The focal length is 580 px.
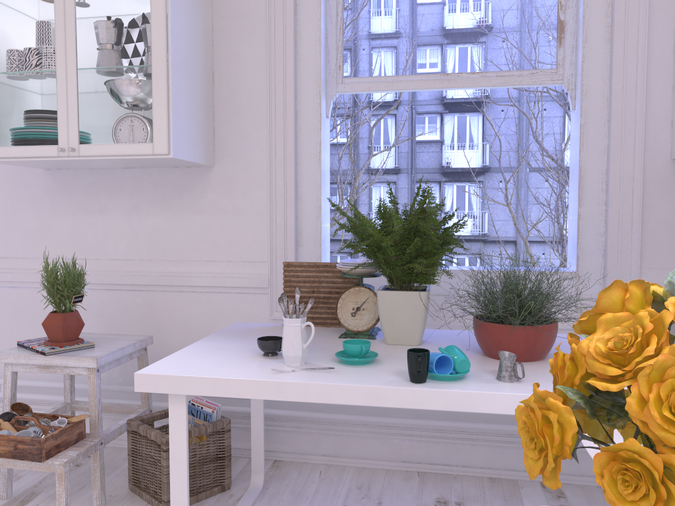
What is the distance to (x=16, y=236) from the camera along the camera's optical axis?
8.86 feet

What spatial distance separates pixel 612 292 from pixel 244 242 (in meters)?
2.10

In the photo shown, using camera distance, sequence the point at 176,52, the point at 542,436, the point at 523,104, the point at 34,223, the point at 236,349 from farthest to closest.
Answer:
the point at 523,104, the point at 34,223, the point at 176,52, the point at 236,349, the point at 542,436

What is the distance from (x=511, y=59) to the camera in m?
2.39

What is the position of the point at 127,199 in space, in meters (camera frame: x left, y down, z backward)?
(0.93, -0.23, -2.59)

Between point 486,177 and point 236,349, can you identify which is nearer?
point 236,349

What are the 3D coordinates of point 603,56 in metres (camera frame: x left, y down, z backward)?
(-1.01, -0.75, -2.22)

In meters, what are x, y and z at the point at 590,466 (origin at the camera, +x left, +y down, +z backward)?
(-0.98, 0.83, -2.27)

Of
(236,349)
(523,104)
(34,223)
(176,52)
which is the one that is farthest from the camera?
(523,104)

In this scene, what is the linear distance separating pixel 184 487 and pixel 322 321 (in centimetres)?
77

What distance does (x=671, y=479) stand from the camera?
40 centimetres

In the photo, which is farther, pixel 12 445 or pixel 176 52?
pixel 176 52

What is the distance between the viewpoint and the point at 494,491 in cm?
217

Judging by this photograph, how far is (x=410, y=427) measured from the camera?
2.41 meters

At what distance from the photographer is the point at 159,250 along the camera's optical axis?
101 inches

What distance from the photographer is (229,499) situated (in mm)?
2117

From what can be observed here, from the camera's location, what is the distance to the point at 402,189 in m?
5.67

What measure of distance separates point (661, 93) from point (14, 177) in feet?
8.99

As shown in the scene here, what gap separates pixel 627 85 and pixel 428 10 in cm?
84

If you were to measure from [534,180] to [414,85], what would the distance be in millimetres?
3352

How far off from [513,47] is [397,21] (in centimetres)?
49

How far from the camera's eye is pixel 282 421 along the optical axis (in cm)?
251
